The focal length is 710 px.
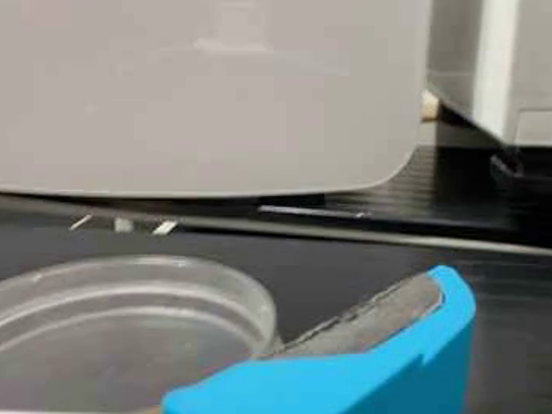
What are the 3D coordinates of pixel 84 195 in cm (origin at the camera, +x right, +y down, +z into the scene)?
(-9.9, -0.6, 38.7)

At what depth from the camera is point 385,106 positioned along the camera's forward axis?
0.348 meters

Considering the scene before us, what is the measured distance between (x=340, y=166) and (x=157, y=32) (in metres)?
0.111

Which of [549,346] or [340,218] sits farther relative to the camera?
[340,218]

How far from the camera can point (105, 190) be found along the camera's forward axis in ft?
1.256

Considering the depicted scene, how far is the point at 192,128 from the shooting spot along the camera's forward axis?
364 mm

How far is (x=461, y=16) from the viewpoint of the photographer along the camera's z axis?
374mm

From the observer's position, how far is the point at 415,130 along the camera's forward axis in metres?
0.352

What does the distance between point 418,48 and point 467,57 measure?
0.046 meters

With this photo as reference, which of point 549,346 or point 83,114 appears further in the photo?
point 83,114

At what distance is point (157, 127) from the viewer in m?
0.367

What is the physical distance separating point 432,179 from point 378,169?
5.8cm

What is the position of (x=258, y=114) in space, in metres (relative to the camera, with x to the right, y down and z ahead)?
(-0.009, -0.046, 0.356)

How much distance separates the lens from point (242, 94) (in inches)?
13.93

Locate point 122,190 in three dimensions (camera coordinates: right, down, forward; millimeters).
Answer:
(-79, -9, 380)

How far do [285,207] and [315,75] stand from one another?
2.84 inches

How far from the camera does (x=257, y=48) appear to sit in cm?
34.4

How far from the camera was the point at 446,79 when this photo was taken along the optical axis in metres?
0.405

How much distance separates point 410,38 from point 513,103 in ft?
0.189

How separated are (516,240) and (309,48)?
0.140 metres
